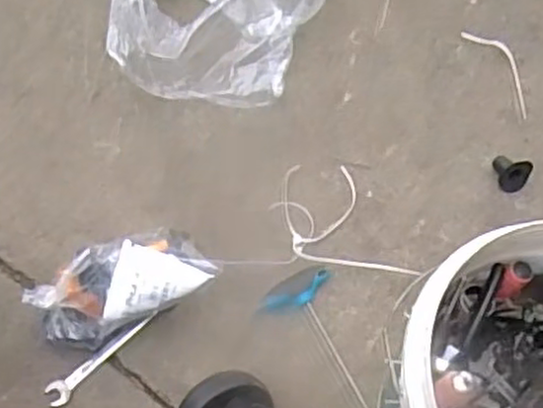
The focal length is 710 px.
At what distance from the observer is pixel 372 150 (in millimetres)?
912

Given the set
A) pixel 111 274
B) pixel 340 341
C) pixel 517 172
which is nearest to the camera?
pixel 111 274

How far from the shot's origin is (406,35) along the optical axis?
1.000 m

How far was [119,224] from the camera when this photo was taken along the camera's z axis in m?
0.857

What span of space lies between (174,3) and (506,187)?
521 mm

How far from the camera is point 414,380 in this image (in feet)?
1.822

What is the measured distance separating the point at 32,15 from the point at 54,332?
0.474 meters

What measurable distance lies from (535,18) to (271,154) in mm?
445

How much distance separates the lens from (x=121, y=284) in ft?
2.393

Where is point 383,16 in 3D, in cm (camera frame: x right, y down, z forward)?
(15.9, -26.7, 101.3)

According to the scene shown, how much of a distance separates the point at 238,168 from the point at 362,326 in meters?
0.250

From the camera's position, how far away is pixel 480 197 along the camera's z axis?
90.1cm

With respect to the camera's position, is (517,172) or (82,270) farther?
(517,172)

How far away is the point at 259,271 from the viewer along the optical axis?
2.735 feet

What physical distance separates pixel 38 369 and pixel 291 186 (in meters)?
0.368

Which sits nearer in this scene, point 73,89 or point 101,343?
point 101,343

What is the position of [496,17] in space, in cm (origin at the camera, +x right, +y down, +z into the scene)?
(32.1, -26.8, 102.8)

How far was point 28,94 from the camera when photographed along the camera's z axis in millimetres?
924

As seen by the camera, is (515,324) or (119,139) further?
(119,139)

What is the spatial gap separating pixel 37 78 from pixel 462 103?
1.874 ft

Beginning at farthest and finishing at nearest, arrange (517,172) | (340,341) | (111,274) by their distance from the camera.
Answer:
(517,172), (340,341), (111,274)

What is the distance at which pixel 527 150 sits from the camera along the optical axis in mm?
935

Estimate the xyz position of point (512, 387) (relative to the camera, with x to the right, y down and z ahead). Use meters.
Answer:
(0.251, 0.191, 0.758)
